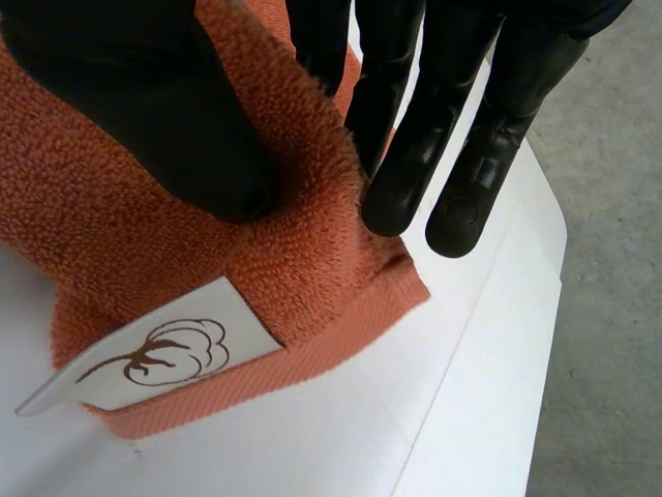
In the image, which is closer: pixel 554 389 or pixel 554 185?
pixel 554 185

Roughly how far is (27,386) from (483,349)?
302 mm

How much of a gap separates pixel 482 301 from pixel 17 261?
1.059ft

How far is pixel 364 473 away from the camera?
0.682 ft

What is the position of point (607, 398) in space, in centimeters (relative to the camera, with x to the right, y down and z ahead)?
(53.6, 29.2, 77.1)

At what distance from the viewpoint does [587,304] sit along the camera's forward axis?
703 millimetres

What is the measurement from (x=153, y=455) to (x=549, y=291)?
467 millimetres

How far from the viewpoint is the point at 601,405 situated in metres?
0.785

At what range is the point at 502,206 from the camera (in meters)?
0.451

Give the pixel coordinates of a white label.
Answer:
(156, 357)

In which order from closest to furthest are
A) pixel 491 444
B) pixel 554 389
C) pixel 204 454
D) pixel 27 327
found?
1. pixel 27 327
2. pixel 204 454
3. pixel 491 444
4. pixel 554 389

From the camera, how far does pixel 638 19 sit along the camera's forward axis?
49.7cm

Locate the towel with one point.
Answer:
[311, 281]

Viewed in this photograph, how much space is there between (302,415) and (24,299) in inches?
4.84

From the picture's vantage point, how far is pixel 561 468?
918mm

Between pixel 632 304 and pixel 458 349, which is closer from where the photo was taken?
pixel 458 349

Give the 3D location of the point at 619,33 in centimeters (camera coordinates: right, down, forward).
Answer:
(36.9, -26.8, 51.1)

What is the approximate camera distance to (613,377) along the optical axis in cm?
74.2

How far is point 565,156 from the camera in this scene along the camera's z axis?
61.1cm
